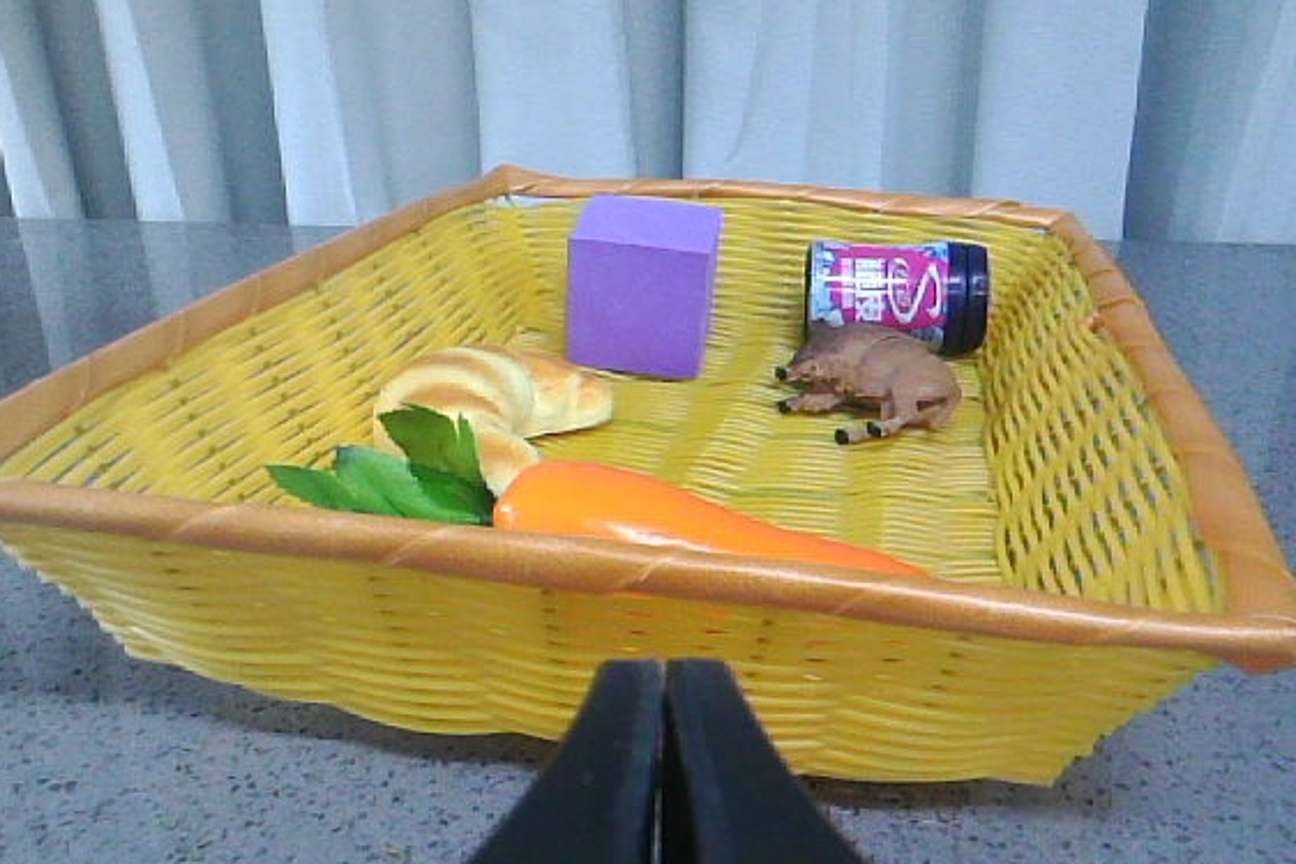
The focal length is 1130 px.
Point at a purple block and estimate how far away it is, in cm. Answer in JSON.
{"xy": [639, 252], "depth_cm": 46.1}
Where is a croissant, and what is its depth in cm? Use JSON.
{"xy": [517, 395], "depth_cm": 40.0}
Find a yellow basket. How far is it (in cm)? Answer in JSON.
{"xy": [1087, 521], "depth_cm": 30.2}
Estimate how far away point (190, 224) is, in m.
0.756
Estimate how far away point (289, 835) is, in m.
0.255
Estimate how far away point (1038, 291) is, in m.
0.482
